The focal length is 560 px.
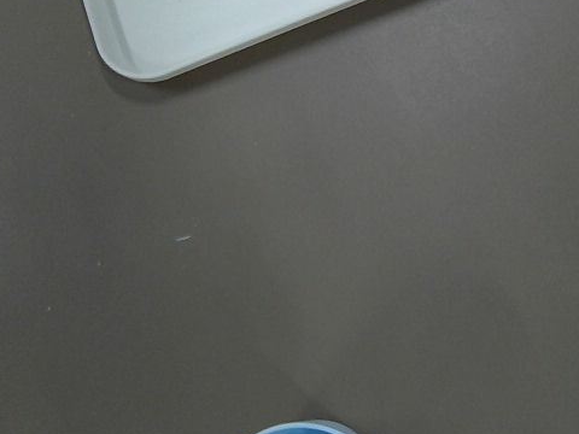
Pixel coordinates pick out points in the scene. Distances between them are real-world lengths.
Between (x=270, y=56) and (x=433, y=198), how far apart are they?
0.130m

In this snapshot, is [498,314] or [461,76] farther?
[461,76]

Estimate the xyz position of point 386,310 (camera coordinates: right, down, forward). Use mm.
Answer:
(52, 51, 298)

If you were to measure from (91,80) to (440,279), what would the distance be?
24.4 centimetres

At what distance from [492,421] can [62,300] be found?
0.247m

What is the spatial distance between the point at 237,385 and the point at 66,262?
0.124m

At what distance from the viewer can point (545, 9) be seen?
31.9 cm

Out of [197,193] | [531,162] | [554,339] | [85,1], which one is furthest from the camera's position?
[85,1]

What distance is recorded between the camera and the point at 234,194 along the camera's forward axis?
0.326 m

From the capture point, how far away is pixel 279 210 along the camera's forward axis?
319mm

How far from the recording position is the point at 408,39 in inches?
12.93

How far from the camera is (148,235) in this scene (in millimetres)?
329

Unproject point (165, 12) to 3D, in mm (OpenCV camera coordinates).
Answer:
(-77, -127, 356)

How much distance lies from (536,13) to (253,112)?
17.4 centimetres

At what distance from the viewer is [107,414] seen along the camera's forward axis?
310 mm

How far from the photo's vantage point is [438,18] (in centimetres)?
32.8

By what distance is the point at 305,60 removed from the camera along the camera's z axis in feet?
1.103

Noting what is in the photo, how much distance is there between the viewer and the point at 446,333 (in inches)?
11.42

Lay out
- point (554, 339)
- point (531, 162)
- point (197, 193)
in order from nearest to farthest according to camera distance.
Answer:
point (554, 339), point (531, 162), point (197, 193)

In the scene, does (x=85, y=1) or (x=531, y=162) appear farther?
(x=85, y=1)

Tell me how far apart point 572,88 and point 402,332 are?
0.166 meters

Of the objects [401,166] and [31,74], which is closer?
[401,166]

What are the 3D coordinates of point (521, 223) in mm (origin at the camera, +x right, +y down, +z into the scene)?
(126, 4, 296)
